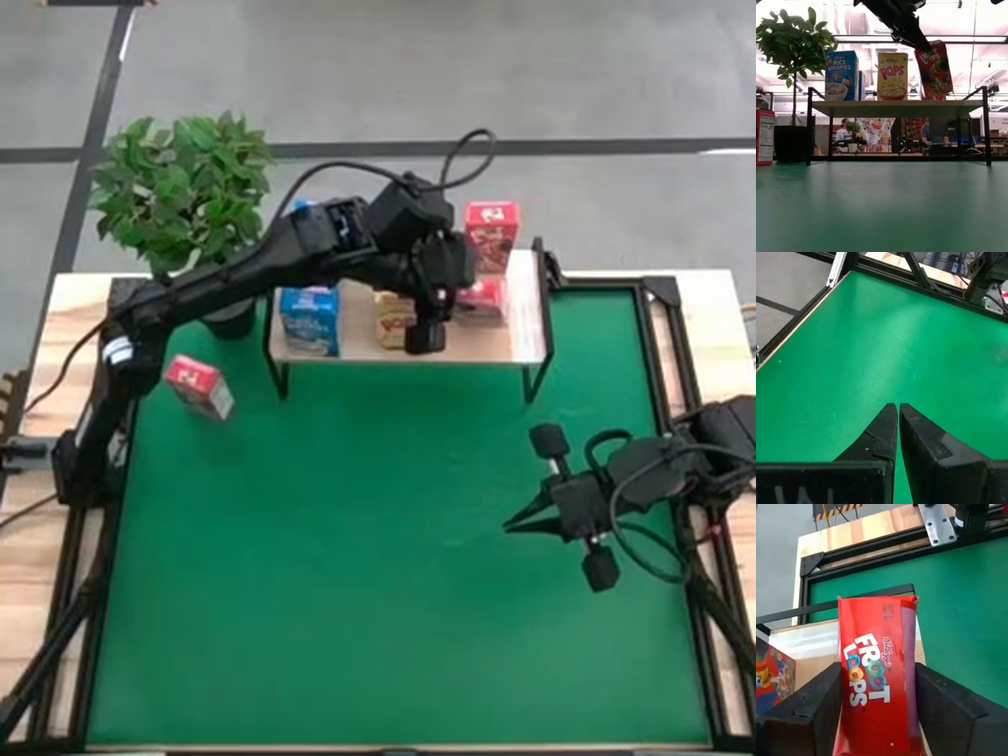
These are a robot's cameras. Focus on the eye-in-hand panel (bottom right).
[INFO] gap fingertips the red cereal box at column 880, row 678: 1.6 cm.
